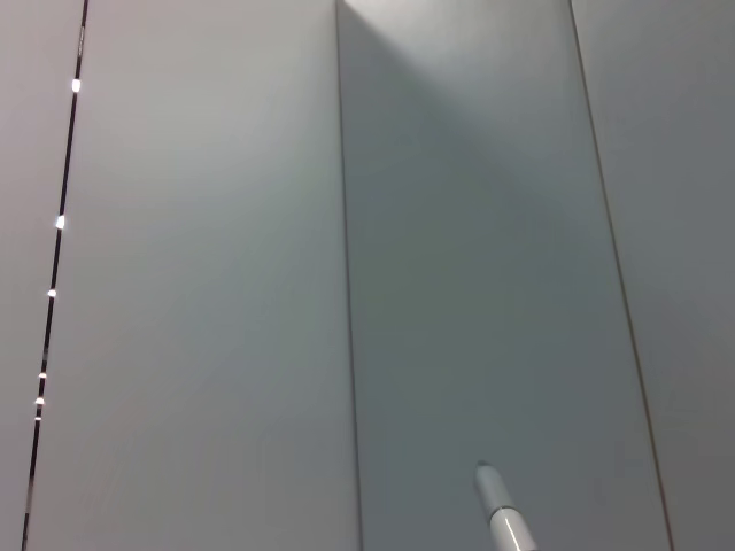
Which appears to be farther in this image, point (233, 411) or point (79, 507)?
point (233, 411)

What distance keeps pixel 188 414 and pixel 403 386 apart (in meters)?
0.24

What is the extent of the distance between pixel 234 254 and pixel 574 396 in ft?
1.51

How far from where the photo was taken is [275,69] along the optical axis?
97.0 centimetres

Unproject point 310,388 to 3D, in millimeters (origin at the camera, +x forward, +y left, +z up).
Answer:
(838, 78, -134)

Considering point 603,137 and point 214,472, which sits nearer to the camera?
point 603,137

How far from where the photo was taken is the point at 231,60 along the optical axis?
945 mm

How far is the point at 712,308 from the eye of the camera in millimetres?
475

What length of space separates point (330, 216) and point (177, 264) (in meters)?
0.21

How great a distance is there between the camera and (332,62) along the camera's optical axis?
101.7 cm

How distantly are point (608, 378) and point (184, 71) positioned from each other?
660 millimetres

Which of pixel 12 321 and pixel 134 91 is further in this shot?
pixel 134 91

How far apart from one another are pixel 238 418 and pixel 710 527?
0.50m

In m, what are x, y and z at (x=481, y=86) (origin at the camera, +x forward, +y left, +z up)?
(0.720, -0.110, 0.197)

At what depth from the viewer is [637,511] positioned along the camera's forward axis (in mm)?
497

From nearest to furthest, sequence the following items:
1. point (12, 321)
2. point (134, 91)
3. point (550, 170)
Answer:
point (550, 170)
point (12, 321)
point (134, 91)

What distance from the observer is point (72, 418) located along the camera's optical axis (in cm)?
71.5

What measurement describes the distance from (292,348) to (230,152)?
26.7cm

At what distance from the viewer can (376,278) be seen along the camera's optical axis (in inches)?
33.24

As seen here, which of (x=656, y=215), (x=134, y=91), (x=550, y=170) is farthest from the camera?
(x=134, y=91)

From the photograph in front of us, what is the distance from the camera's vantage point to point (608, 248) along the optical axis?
555 millimetres

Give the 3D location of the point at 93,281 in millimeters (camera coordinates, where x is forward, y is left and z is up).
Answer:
(769, 309, -5)

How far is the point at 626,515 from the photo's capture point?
0.51 meters
